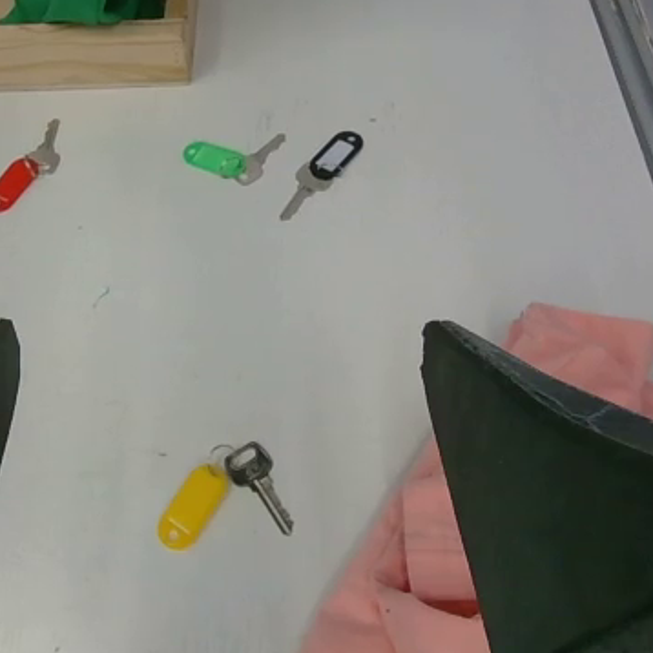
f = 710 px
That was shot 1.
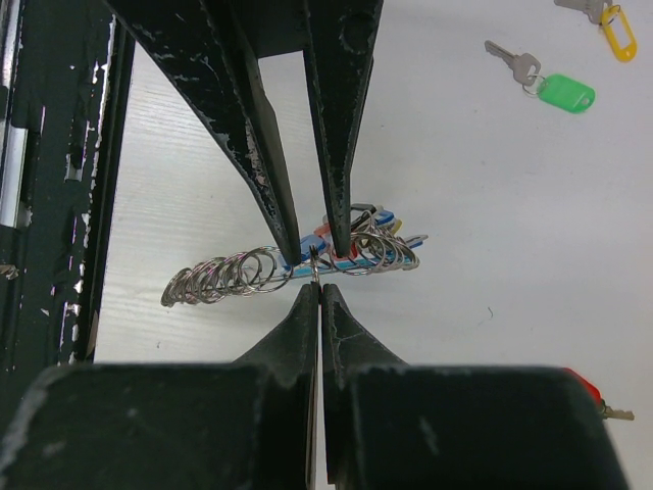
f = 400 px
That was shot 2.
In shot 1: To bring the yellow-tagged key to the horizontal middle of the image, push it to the right.
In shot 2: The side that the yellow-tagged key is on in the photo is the right.
